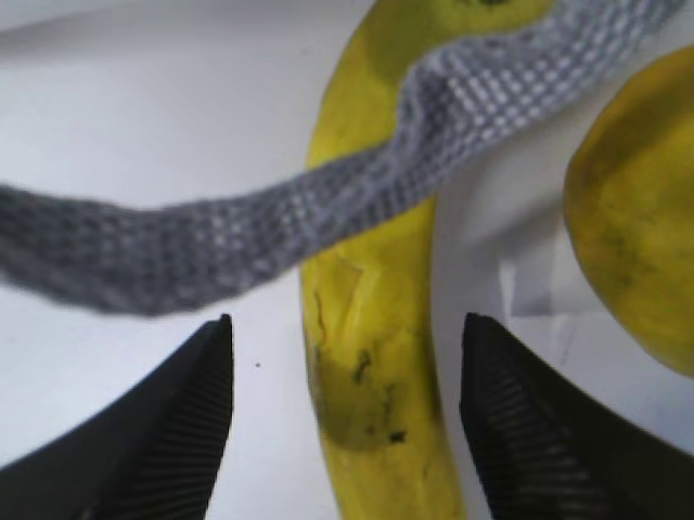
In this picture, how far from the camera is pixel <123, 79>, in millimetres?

160

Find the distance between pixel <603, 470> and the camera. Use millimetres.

65

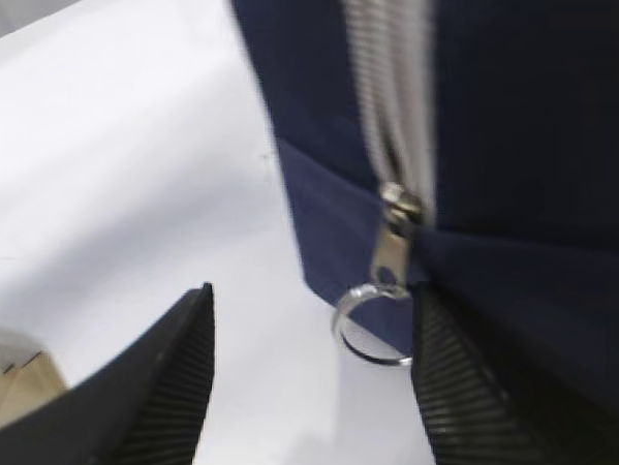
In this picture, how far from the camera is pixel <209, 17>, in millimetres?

475

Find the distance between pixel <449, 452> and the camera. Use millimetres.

97

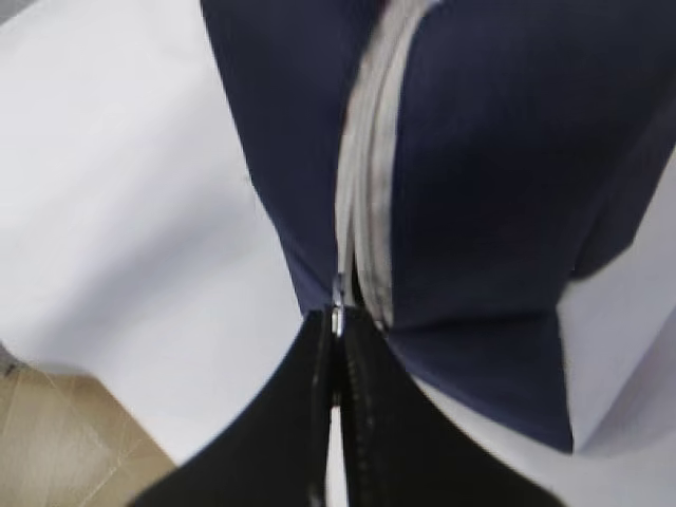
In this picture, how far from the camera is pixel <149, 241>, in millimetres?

343

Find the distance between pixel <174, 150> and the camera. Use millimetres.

389

